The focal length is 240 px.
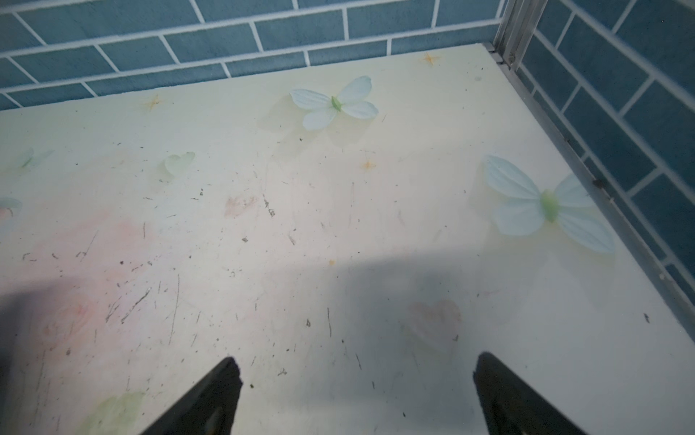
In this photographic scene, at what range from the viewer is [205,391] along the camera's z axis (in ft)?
0.27

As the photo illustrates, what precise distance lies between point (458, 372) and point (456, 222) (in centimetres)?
10.7

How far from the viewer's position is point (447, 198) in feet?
0.73

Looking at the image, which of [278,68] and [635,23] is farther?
[278,68]

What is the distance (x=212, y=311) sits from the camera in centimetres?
18.5

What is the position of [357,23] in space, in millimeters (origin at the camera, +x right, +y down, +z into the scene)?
(13, -248, 327)

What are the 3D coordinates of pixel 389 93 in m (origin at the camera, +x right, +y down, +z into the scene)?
(0.054, -0.153, 0.312)

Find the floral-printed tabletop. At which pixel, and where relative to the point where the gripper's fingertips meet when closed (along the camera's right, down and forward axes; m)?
[338,226], offset (-0.009, -0.047, 0.120)

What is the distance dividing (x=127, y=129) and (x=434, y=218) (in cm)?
38.7

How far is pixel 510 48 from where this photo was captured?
33.2 centimetres

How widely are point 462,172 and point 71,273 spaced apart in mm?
363

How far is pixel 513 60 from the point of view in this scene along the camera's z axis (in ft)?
1.11

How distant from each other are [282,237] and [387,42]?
305mm

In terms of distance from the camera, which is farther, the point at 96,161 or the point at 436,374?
the point at 96,161

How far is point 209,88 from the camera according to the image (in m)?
0.35

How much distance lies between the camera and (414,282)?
0.18 meters

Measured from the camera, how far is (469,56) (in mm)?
342

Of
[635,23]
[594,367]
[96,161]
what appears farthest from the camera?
[96,161]
